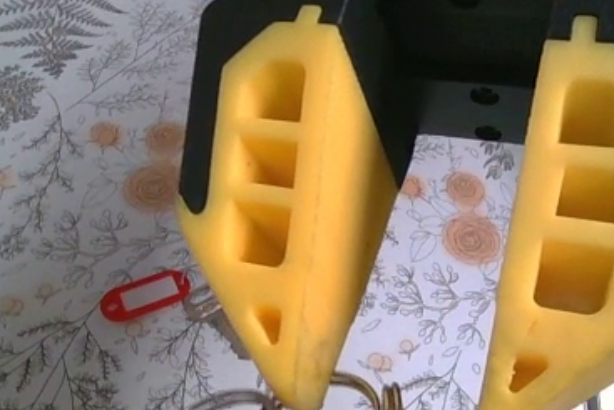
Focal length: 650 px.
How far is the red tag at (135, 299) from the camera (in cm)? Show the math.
Real size ≈ 4.8 cm
Edges: (103, 311), (188, 280)
Apparent size = √((188 - 103)² + (311 - 280)²) = 90 px
Distance = focal length · real size / apparent size = 650 · 4.8 / 90 = 34.7 cm
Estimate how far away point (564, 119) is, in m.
0.097
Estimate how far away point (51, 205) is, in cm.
39.0
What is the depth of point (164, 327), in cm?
35.6
